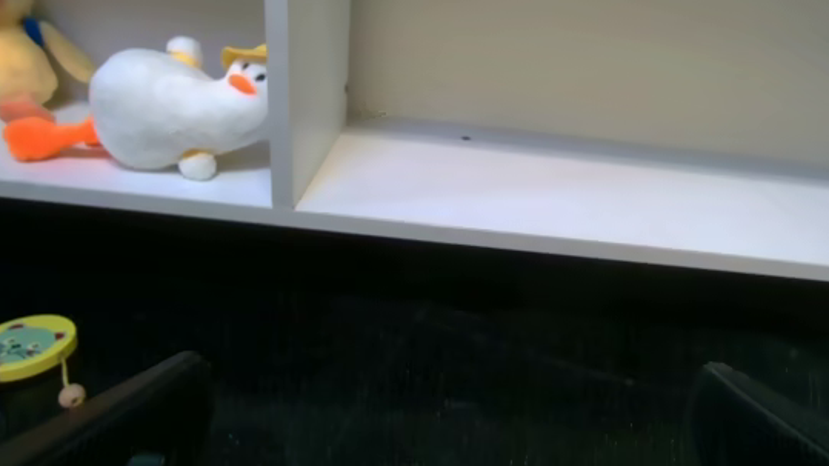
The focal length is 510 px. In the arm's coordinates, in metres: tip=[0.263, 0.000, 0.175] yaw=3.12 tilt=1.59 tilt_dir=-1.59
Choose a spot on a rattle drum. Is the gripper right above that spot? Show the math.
Rattle drum: at (19, 348)
Where the gripper would land: below the picture
Error right in the picture ≈ -0.234 m
Error up in the picture ≈ 0.135 m
Picture right, in the arm's axes = (cos(yaw), sin(yaw)) = (cos(3.12), sin(3.12)) = (-1.000, 0.022)
Picture up, in the arm's axes = (-sin(yaw), cos(yaw)) = (-0.022, -1.000)
Move = error right × picture right + error up × picture up = -0.234 × (-1.000, 0.022) + 0.135 × (-0.022, -1.000) = (0.231, -0.140) m
Goal = tip + move = (0.263, 0.000) + (0.231, -0.140) = (0.494, -0.140) m
Length of the move = √(0.231² + (-0.140)²) = 0.270 m
Lined up (within 0.02 m)? 0.270 ≥ 0.02, so no
